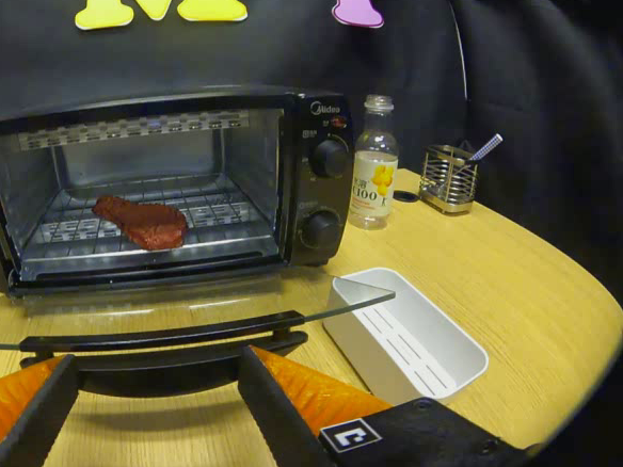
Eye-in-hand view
Input: The black electric oven @ (164, 183) is how far from the camera? In m, please. Leave out the unit.
Output: 0.427
Input: Not the pixel distance, the real one: how far is point (271, 1) from the empty white tray @ (404, 334)? In m, please. Leave out the unit.
Output: 0.695
Input: Camera-to-empty white tray @ (404, 334) range? In m, please. Leave out the unit.
Output: 0.286
Input: As seen in the photo, which lies farther from the camera: point (417, 271) or point (185, 110)?
Output: point (417, 271)
Input: The bottle @ (374, 164) from point (102, 310), distance? In m, please. Leave out the unit.
Output: 0.358
